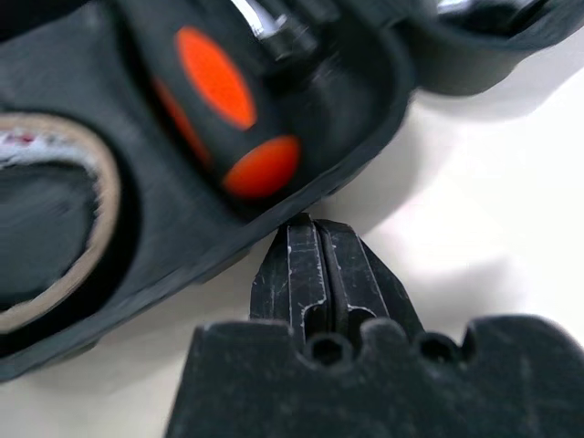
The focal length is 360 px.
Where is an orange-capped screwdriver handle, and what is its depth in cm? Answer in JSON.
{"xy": [261, 169], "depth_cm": 9.6}
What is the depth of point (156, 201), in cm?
10.1
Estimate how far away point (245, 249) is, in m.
0.082
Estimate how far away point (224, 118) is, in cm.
9.6
